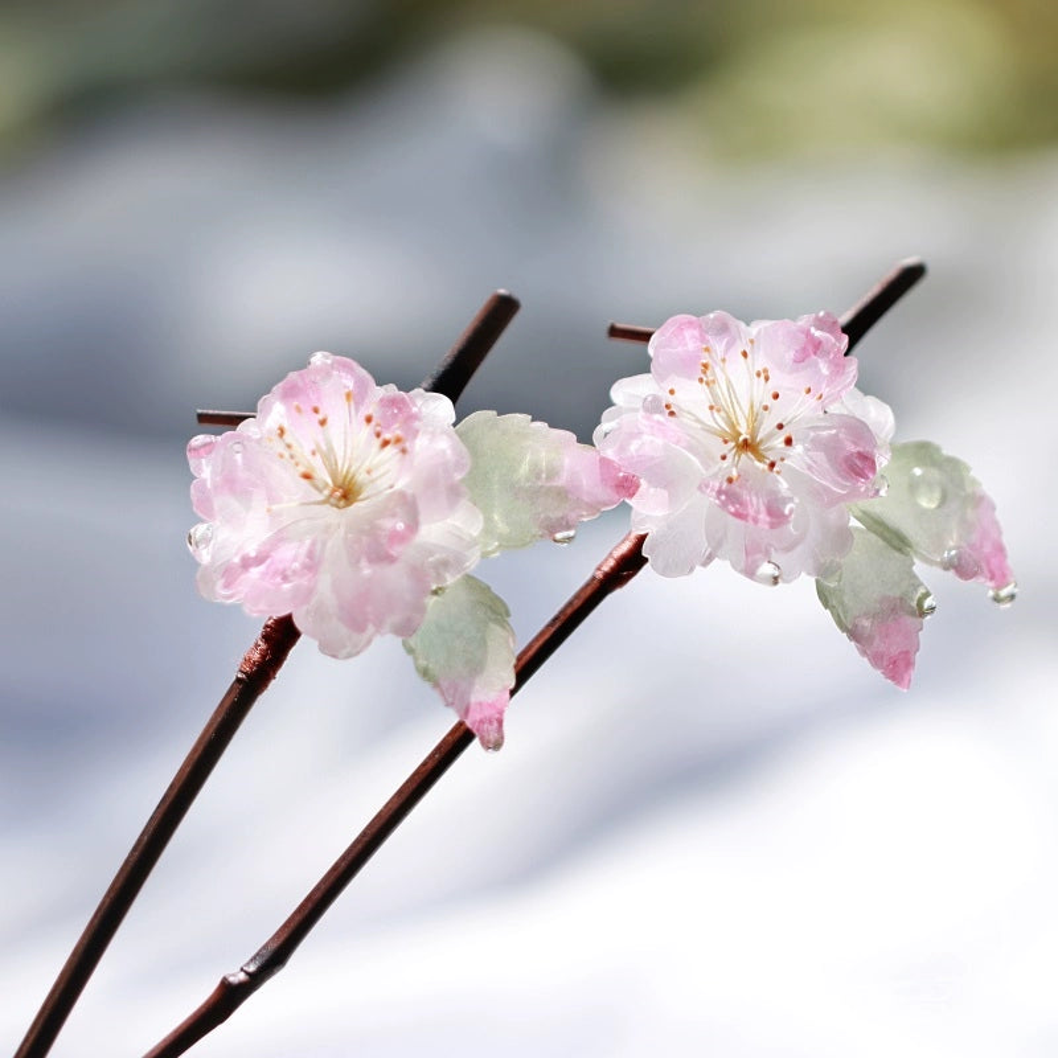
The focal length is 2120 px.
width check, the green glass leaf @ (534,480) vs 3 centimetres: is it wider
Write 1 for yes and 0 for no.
0
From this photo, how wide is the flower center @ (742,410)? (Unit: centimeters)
about 1.5 centimetres
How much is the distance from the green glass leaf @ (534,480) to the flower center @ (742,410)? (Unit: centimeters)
about 2.8 centimetres
